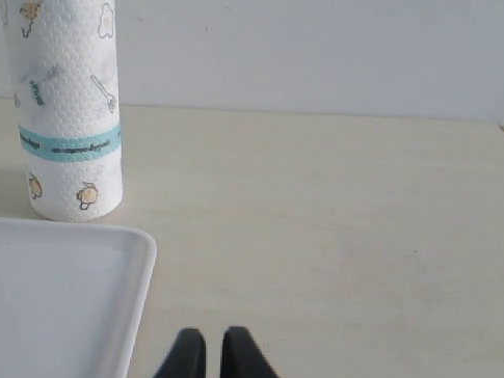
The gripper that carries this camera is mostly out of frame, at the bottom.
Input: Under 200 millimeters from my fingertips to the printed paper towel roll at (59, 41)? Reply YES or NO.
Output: NO
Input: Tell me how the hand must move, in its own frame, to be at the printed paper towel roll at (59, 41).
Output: 0.108 meters to the left; 0.068 meters up; 0.286 meters forward
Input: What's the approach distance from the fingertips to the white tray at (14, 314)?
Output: 0.212 meters
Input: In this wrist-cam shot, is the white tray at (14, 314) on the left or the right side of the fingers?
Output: Left
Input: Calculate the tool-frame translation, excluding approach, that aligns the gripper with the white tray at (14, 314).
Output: 0.138 meters to the left; 0.108 meters down
